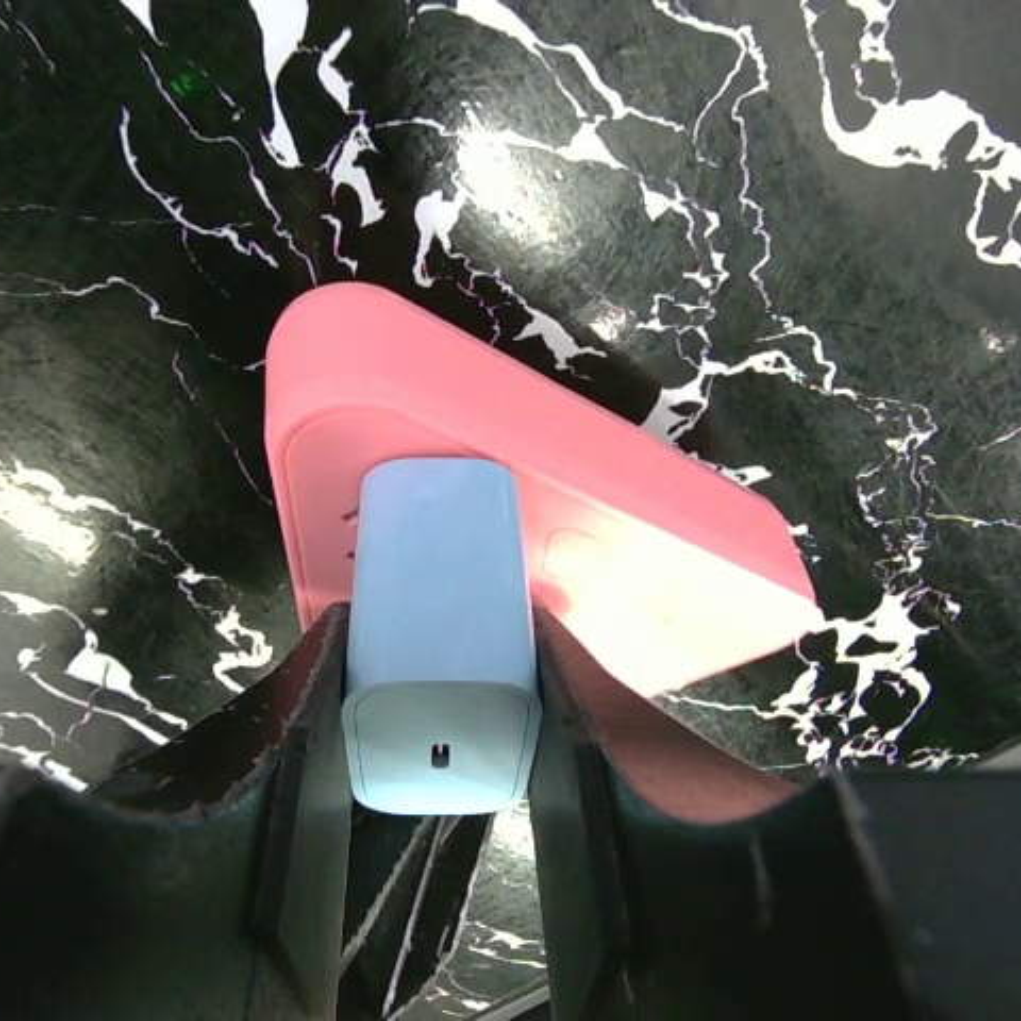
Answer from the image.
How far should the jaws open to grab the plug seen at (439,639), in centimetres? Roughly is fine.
Around 3 centimetres
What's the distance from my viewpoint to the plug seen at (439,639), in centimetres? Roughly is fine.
Around 12 centimetres
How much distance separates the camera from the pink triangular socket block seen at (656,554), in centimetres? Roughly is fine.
Around 16 centimetres
